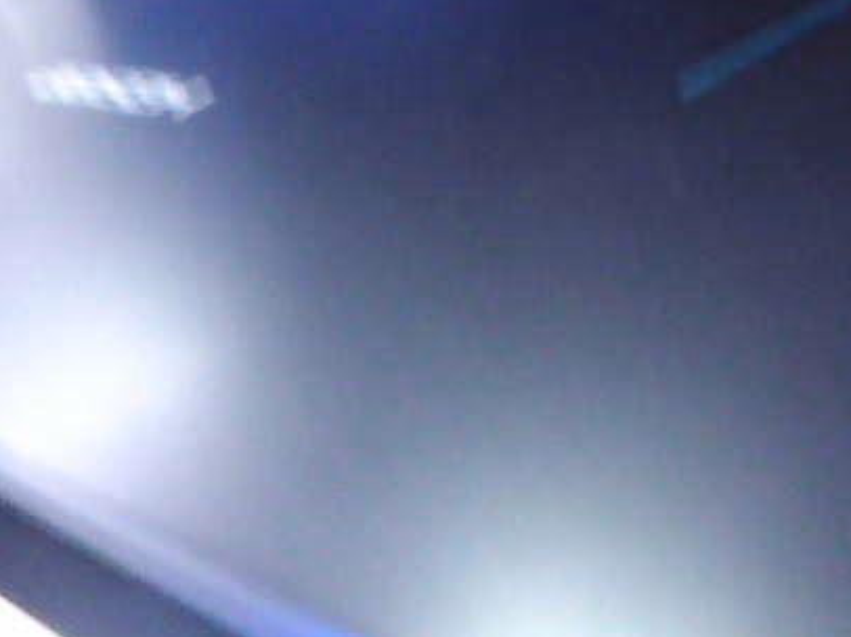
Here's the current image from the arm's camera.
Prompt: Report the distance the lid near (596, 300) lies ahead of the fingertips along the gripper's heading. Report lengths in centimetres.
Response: The lid near (596, 300): 6.8 centimetres.

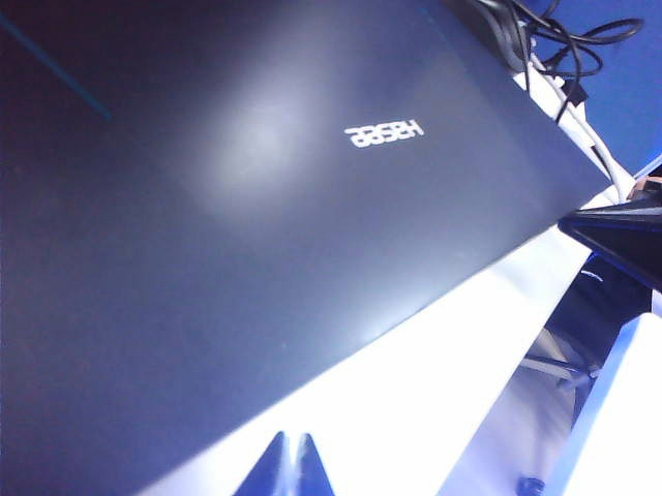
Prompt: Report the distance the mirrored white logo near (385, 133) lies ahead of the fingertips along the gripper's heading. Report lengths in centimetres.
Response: The mirrored white logo near (385, 133): 14.0 centimetres.

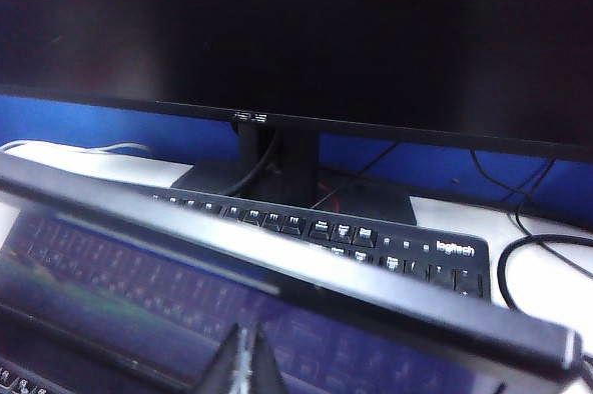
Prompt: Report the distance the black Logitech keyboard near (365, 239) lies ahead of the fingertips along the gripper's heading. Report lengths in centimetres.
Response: The black Logitech keyboard near (365, 239): 23.2 centimetres.

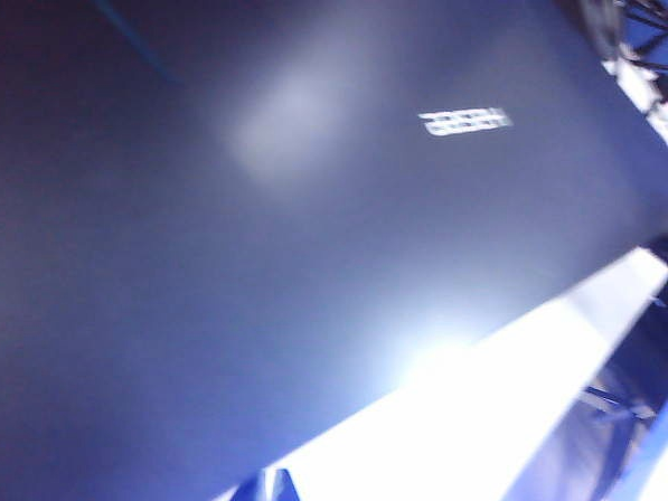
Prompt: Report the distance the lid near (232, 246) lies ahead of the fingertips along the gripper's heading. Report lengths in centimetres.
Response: The lid near (232, 246): 3.8 centimetres.

